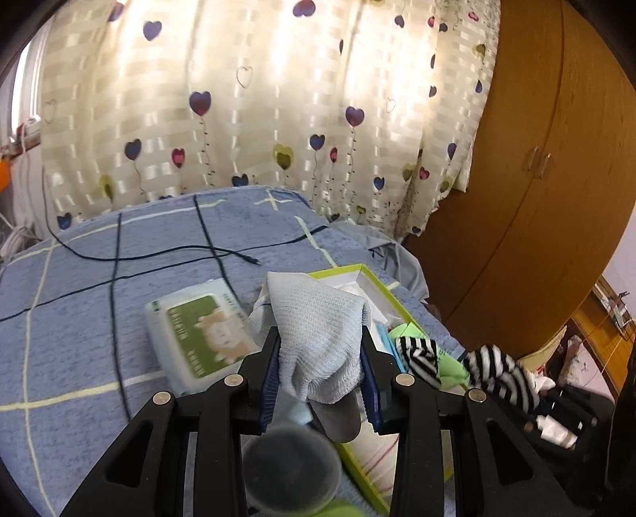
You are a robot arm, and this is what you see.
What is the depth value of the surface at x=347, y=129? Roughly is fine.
66 cm
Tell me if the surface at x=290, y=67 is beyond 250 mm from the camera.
Yes
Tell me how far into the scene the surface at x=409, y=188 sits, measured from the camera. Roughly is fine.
90 cm
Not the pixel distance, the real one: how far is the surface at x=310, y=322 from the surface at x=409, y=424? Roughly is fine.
6 cm
